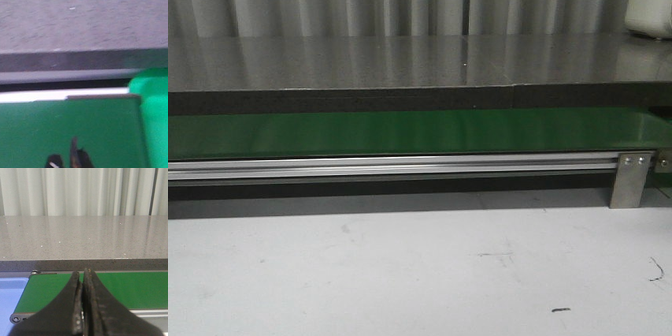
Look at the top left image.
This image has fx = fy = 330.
depth to the spot at (x=163, y=90):
41.7 centimeters
farther of the spot at (x=60, y=132) and the spot at (x=109, y=69):
the spot at (x=109, y=69)
the spot at (x=130, y=135) z-depth:
32.3 centimeters
depth of the spot at (x=139, y=140):
32.1 centimeters
the spot at (x=21, y=23) depth estimate:
37.0 centimeters
the spot at (x=19, y=6) z-depth:
38.4 centimeters
range the spot at (x=109, y=69) to the spot at (x=60, y=132):
10.1 centimeters
the spot at (x=21, y=23) → the spot at (x=19, y=6) length:
2.7 centimeters
